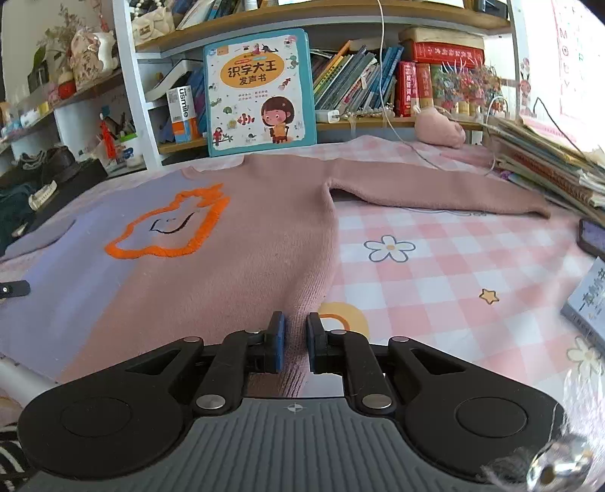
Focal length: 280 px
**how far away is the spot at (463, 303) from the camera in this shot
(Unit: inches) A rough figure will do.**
Depth: 7 inches.

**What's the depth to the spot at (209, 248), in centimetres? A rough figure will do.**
Estimated at 23 centimetres.

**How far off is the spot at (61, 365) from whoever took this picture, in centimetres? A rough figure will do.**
That's 14 centimetres.

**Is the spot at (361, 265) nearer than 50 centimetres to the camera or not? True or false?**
True.

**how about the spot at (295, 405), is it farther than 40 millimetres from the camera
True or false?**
True.

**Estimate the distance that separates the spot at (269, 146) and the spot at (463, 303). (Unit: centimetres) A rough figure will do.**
Somewhere around 52 centimetres.

